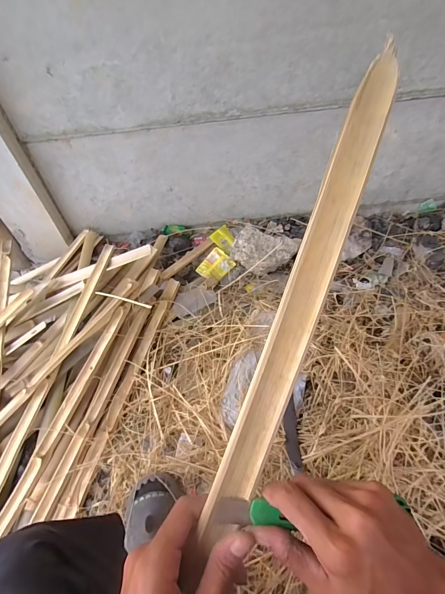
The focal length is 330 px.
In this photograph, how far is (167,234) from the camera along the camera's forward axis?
4.158ft

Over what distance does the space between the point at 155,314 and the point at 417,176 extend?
3.476ft

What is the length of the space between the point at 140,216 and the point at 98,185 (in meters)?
0.171

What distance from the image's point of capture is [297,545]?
24.9cm

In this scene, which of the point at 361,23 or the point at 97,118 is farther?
the point at 97,118

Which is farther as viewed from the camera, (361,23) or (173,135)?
(173,135)

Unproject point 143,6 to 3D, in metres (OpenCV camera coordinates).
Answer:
(-0.184, -0.673, 0.755)

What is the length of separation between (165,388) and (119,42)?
89.0cm

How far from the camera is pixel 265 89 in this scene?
91.8 cm

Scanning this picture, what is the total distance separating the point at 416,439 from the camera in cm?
74.2

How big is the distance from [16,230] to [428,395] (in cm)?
133.3

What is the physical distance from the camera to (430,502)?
2.330 ft

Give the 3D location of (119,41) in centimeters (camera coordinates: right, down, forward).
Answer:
(-25.6, -63.4, 80.9)

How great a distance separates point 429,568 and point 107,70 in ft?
3.644

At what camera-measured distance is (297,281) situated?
27.1 centimetres

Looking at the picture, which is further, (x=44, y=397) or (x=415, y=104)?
(x=415, y=104)

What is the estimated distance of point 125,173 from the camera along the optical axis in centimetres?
110.0

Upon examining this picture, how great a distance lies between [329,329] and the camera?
88.6 cm

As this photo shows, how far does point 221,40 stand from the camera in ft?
2.671

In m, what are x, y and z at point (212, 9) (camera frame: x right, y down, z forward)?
(-0.024, -0.673, 0.761)

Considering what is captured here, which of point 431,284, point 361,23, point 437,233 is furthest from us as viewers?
point 437,233

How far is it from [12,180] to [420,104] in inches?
50.31

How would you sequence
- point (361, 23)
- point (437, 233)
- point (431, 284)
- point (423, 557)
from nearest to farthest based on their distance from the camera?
point (423, 557), point (361, 23), point (431, 284), point (437, 233)
